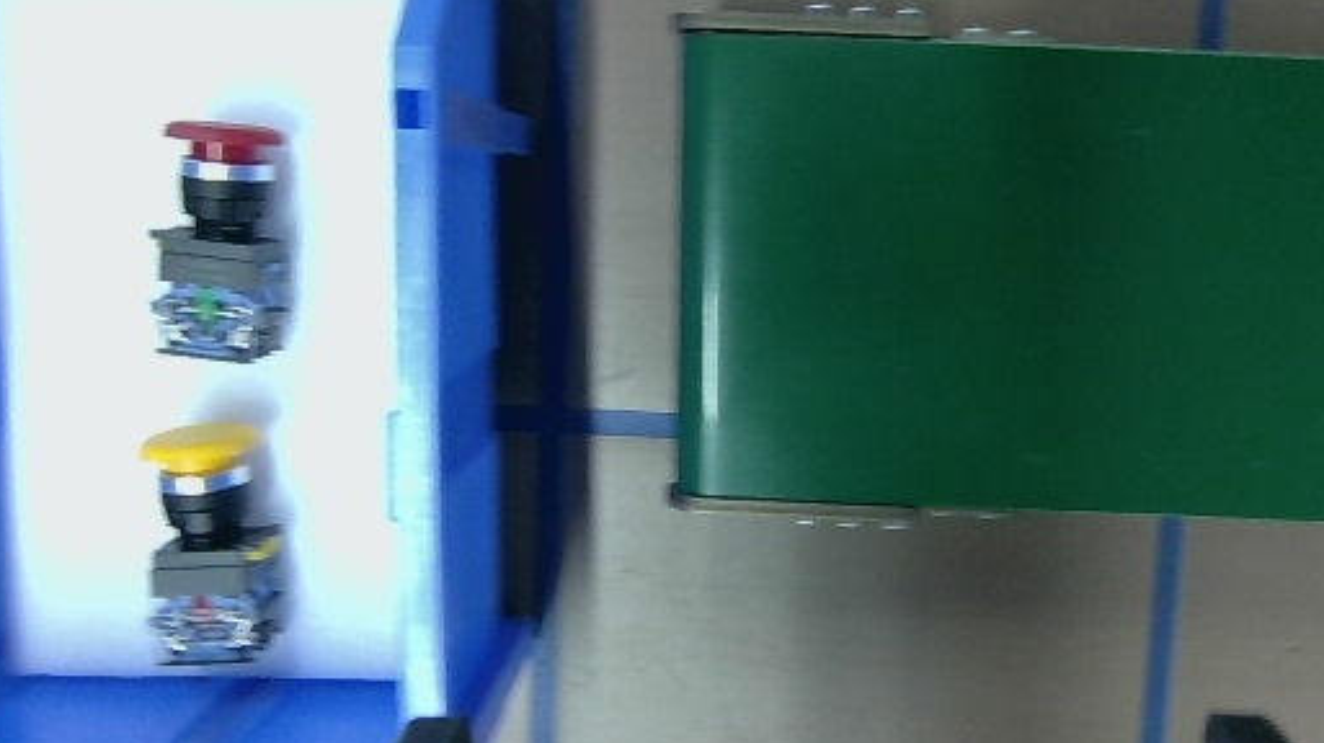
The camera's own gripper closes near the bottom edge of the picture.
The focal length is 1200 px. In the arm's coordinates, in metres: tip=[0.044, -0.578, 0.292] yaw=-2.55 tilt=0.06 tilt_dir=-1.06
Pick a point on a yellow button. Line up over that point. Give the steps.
Yellow button: at (194, 447)
Where the gripper would land: (796, 449)
Gap right in the image ≈ -0.203 m
Gap up in the image ≈ 0.001 m
Image right, in the arm's axes = (cos(yaw), sin(yaw)) = (cos(-2.55), sin(-2.55)) = (-0.830, -0.558)
Image up, in the arm's axes = (-sin(yaw), cos(yaw)) = (0.558, -0.830)
Move = gap right × image right + gap up × image up = -0.203 × (-0.830, -0.558) + 0.001 × (0.558, -0.830) = (0.169, 0.112) m
Goal = tip + move = (0.044, -0.578) + (0.169, 0.112) = (0.213, -0.466) m
Length of the move = √(0.169² + 0.112²) = 0.203 m
Already lined up (within 0.02 m)? 0.203 ≥ 0.02, so no
